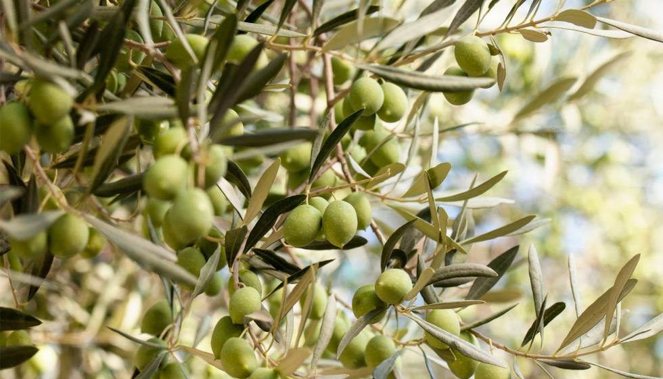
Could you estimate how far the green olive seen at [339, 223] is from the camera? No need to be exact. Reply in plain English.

The green olive seen at [339, 223] has a depth from the camera of 0.32 m.

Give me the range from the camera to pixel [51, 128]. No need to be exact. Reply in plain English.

The camera depth at pixel [51, 128] is 0.25 m.

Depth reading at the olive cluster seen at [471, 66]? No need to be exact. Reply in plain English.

The camera sees the olive cluster seen at [471, 66] at a depth of 0.33 m.

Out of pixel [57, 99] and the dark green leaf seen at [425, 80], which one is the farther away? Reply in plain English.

Of the pair pixel [57, 99] and the dark green leaf seen at [425, 80], the one farther out is the dark green leaf seen at [425, 80].

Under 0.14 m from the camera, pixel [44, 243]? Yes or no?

No.

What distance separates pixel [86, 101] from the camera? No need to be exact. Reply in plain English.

Pixel [86, 101] appears at a camera distance of 0.26 m.

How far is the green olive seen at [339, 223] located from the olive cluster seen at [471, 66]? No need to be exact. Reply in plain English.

The actual distance between the green olive seen at [339, 223] and the olive cluster seen at [471, 66] is close to 0.10 m.

